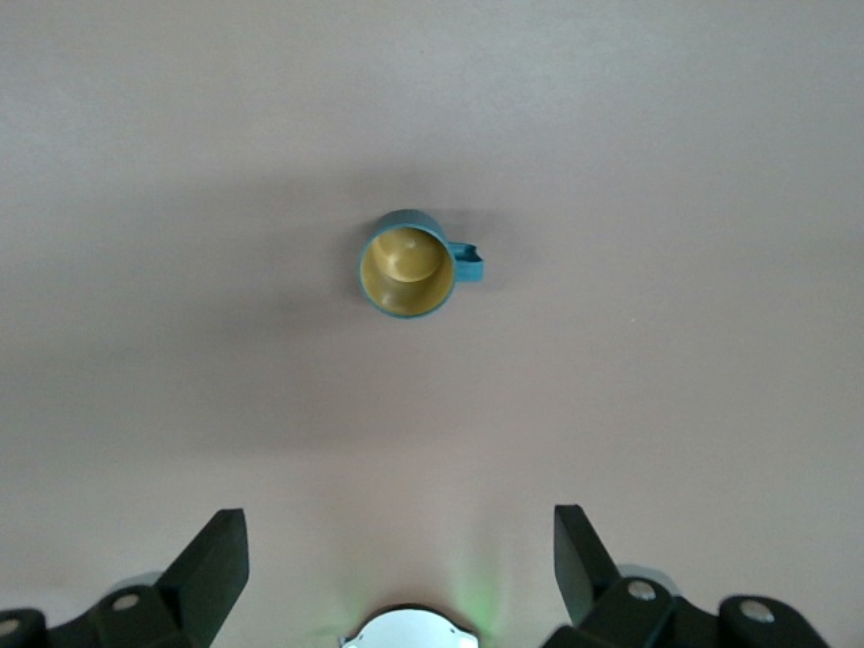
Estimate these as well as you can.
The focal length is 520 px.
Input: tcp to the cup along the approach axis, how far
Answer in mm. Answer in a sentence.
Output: It's 362 mm.
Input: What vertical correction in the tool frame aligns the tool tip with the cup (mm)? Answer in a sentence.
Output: That's 73 mm up, gripper frame.
